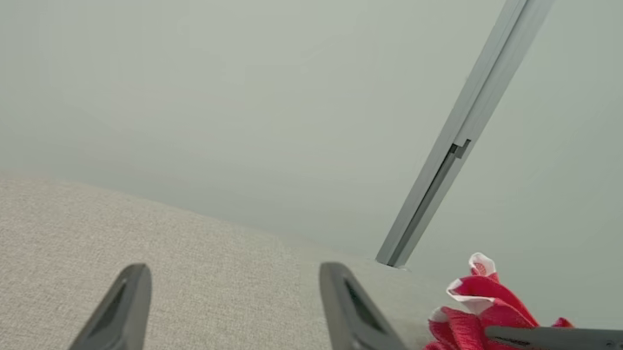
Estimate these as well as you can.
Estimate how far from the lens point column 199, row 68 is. Somewhere near 27.7 in.
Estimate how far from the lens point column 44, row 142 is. Somewhere near 27.7 in.
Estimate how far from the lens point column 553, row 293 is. Somewhere near 36.4 in.
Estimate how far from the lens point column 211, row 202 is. Somewhere near 30.5 in.
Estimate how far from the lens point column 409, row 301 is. Somewhere near 17.4 in.
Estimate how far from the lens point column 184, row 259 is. Somewhere near 14.6 in.
